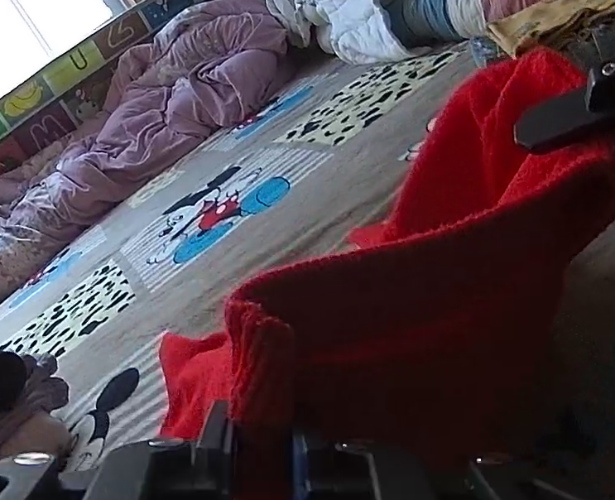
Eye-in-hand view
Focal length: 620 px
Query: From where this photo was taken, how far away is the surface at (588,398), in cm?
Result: 27.2 cm.
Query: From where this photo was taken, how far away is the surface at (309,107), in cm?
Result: 115.2 cm.
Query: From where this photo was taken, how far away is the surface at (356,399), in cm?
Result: 14.8 cm.
